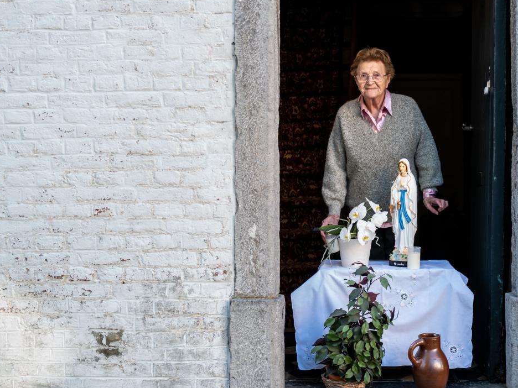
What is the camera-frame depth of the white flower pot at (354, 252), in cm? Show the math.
Opposite edges: (339, 252), (370, 252)
Physical size across the line of sight ≈ 17.3 cm
Apparent size = 370 - 339 = 31 px
Focal length ≈ 780 px
Distance from the camera = focal length × physical size / apparent size = 780 × 17.3 / 31 = 435.3 cm
